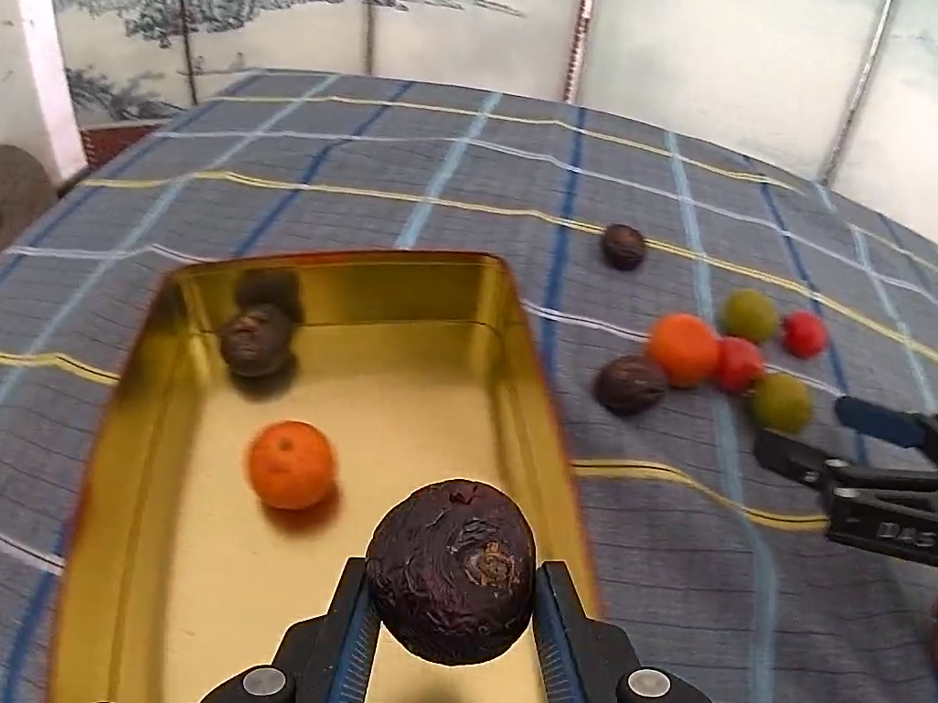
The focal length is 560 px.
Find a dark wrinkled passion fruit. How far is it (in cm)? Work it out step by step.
Position in the image: (453, 554)
Edges: (451, 480), (451, 664)
Apparent size = 664 − 480 = 184 px
Physical size ≈ 3.8 cm
Distance from the camera = focal length × physical size / apparent size = 560 × 3.8 / 184 = 11.6 cm
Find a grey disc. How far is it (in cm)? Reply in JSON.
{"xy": [1, 204], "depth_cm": 111.3}
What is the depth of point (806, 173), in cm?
82.3
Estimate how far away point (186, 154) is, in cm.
45.4
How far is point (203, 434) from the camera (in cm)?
26.2
